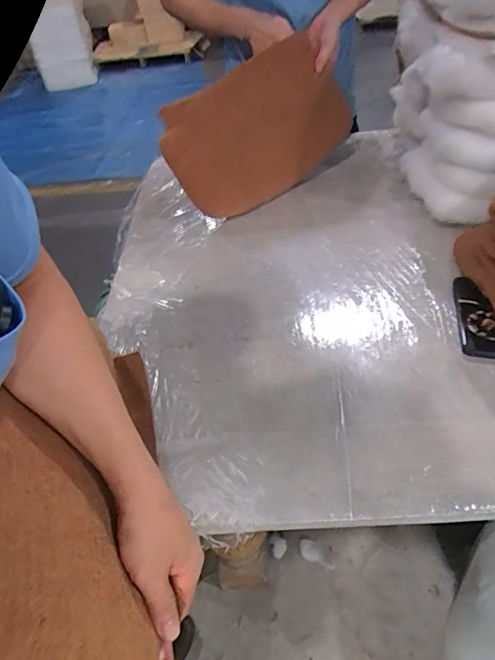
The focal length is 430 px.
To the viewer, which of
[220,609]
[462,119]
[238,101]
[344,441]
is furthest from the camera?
[220,609]

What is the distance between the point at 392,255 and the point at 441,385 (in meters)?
0.292

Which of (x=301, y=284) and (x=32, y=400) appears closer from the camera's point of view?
(x=32, y=400)

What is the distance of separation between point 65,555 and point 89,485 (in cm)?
8.3

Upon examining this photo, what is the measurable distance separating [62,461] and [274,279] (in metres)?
0.472

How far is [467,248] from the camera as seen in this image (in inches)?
27.67

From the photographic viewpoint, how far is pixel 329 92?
3.086 feet

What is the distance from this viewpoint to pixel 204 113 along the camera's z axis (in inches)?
34.75

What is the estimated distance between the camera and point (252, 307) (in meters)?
0.714

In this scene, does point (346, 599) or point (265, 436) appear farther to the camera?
point (346, 599)

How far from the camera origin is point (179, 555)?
0.385 meters

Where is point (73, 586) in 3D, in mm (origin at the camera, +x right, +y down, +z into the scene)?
(-128, 188, 318)

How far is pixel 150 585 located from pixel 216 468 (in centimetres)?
16.0

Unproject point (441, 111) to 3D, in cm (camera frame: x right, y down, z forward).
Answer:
(34.1, -38.5, 76.2)

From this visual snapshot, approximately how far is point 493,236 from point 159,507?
0.601 metres

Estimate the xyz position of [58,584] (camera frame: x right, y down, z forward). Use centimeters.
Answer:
(-13.5, 18.1, 30.8)

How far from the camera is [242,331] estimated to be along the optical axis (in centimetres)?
67.4

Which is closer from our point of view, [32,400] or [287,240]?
[32,400]

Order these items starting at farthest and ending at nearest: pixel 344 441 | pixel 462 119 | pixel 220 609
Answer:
pixel 220 609 → pixel 462 119 → pixel 344 441

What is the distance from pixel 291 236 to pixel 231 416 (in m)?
0.439

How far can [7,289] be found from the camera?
28.8 centimetres

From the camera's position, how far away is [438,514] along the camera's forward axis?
476mm

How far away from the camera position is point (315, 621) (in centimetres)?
106.7
